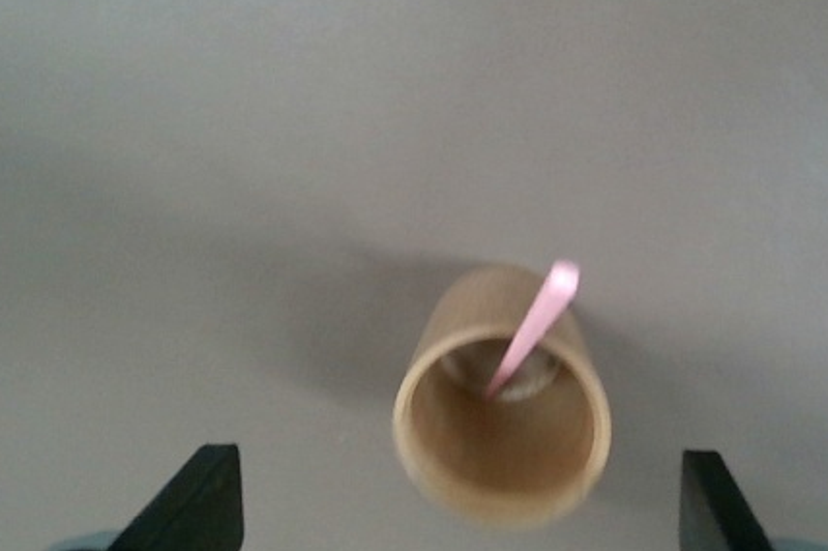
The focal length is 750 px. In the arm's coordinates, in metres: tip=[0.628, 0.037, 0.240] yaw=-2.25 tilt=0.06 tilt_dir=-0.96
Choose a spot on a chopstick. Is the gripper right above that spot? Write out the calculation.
Chopstick: at (534, 327)
Where the gripper would land: (481, 331)
Offset right in the picture ~ 0.018 m
Offset up in the picture ~ 0.012 m
Picture right, in the arm's axes = (cos(yaw), sin(yaw)) = (cos(-2.25), sin(-2.25)) = (-0.628, -0.778)
Picture up, in the arm's axes = (-sin(yaw), cos(yaw)) = (0.778, -0.628)
Move = offset right * picture right + offset up * picture up = 0.018 * (-0.628, -0.778) + 0.012 * (0.778, -0.628) = (-0.002, -0.022) m
Goal = tip + move = (0.628, 0.037) + (-0.002, -0.022) = (0.626, 0.015) m
Length of the move = sqrt((-0.002)**2 + (-0.022)**2) = 0.022 m
Lined up (within 0.02 m)? 0.022 >= 0.02, so no
